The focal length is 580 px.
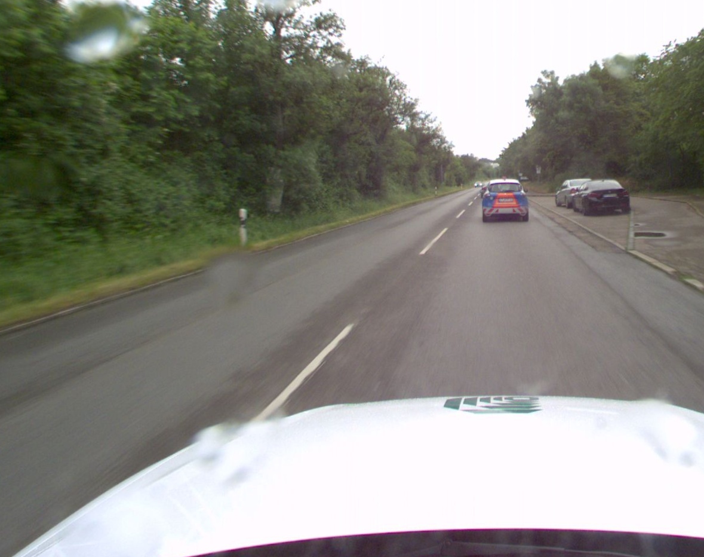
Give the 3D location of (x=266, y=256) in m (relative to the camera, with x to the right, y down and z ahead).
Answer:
(-1.89, -0.58, 14.69)

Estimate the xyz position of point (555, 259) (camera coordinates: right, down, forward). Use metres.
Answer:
(3.85, -0.30, 10.57)

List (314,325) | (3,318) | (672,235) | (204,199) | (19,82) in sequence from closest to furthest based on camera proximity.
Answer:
1. (314,325)
2. (3,318)
3. (672,235)
4. (19,82)
5. (204,199)

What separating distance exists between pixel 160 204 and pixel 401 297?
12.1 metres

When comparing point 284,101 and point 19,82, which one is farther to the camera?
point 284,101

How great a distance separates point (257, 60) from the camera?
20.7 meters

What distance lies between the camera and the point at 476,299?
742cm

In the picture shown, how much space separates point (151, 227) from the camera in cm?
1526

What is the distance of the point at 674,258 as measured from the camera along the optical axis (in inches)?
377

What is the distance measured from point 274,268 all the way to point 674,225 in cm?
1095

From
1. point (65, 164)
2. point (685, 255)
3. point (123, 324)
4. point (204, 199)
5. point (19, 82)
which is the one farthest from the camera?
point (204, 199)

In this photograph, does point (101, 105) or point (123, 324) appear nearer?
point (123, 324)

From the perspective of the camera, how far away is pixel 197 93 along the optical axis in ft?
65.2

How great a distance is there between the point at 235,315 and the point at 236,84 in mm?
17269

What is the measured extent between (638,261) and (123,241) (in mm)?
12453

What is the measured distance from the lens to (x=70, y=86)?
1465 cm

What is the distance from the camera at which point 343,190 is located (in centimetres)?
3428

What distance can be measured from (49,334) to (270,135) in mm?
16826

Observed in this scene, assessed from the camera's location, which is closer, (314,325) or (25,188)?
(314,325)

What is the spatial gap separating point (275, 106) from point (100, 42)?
34.2 ft

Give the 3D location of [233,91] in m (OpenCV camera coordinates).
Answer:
(-4.17, -6.73, 21.71)

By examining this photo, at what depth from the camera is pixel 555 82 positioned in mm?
51081

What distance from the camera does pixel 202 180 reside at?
21.9 meters
